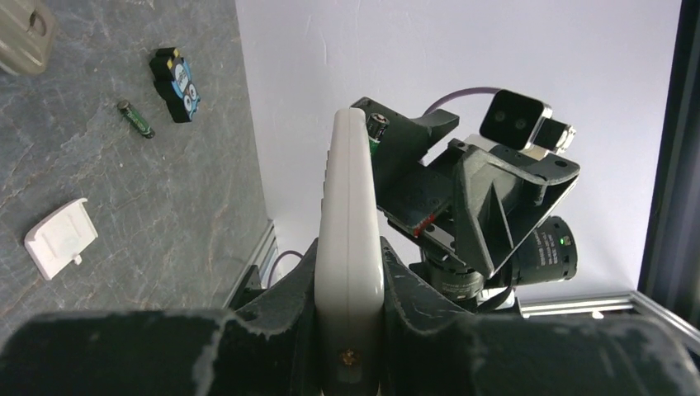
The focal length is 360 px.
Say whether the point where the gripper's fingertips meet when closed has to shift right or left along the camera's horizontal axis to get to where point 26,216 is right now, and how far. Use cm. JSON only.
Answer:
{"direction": "left", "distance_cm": 19.2}

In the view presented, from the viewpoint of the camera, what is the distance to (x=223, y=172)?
544 millimetres

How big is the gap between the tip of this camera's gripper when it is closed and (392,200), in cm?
10.6

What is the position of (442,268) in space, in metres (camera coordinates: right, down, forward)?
(0.070, 0.055, 0.284)

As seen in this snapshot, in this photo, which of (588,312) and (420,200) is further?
(588,312)

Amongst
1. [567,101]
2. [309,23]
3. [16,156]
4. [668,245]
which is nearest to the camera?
[16,156]

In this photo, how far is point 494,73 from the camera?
30.14 inches

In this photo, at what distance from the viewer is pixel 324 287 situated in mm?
85

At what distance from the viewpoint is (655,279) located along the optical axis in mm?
946

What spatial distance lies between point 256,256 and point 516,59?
26.66 inches

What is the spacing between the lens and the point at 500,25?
73.9 cm

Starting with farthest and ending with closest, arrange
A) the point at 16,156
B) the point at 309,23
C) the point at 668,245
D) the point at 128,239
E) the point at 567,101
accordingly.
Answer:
the point at 668,245
the point at 567,101
the point at 309,23
the point at 128,239
the point at 16,156

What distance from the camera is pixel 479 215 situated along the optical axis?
0.596 feet

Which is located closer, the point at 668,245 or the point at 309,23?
the point at 309,23

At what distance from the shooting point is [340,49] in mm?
745

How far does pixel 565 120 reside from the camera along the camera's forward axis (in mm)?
799

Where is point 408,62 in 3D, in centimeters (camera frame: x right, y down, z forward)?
(11.2, -29.2, 75.7)

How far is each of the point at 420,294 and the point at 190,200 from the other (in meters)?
0.399

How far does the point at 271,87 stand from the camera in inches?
29.65

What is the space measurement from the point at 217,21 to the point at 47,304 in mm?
500

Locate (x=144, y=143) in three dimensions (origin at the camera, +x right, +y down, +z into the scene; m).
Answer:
(-0.201, -0.054, 0.337)

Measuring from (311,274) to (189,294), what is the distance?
357 mm

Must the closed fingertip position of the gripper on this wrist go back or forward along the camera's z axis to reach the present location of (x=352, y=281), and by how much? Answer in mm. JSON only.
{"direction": "back", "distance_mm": 64}

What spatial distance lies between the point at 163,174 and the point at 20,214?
16.4 cm

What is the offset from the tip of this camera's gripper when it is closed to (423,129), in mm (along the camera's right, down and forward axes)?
(49, -68, 102)

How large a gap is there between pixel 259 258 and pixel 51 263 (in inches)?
19.22

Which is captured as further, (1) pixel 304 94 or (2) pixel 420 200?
(1) pixel 304 94
